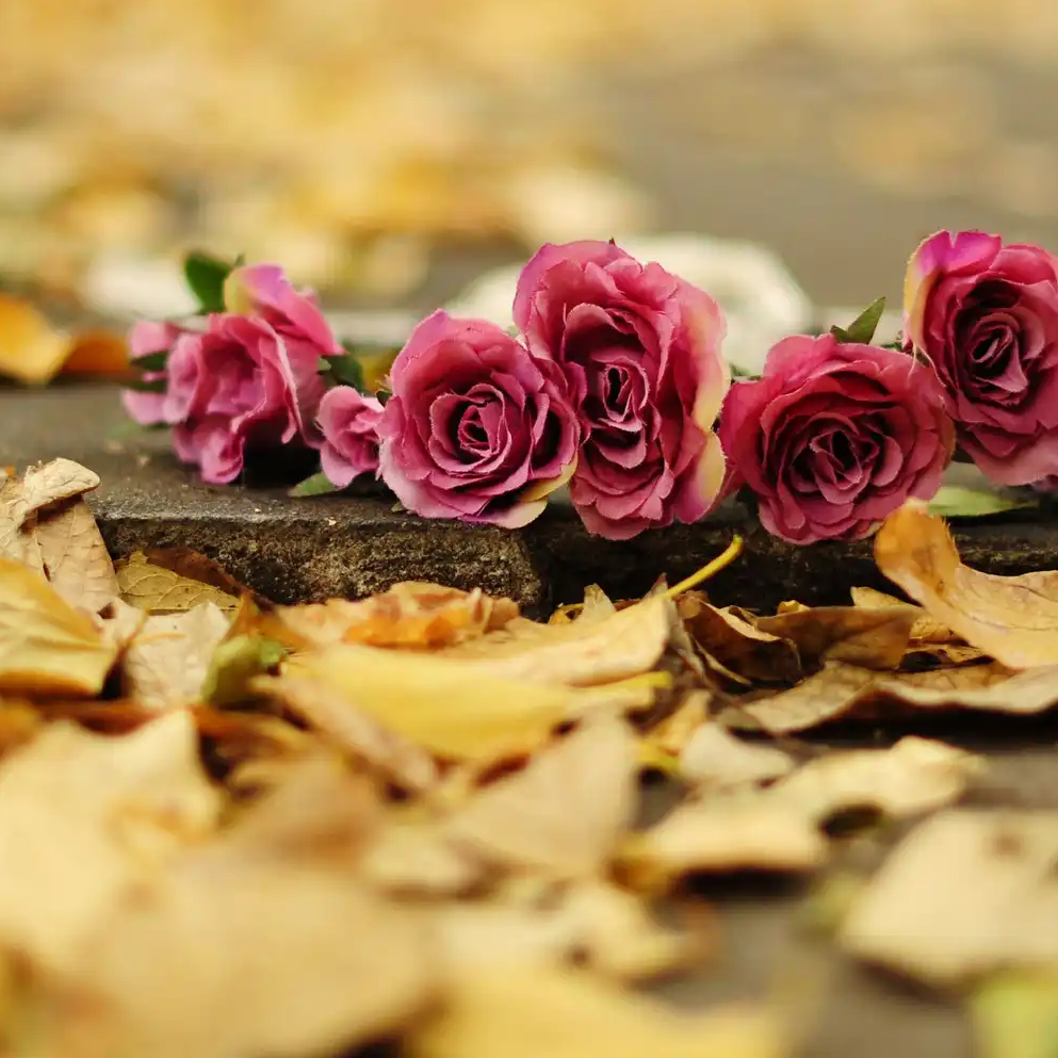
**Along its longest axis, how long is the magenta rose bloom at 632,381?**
5.2cm

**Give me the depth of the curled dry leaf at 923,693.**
46.0cm

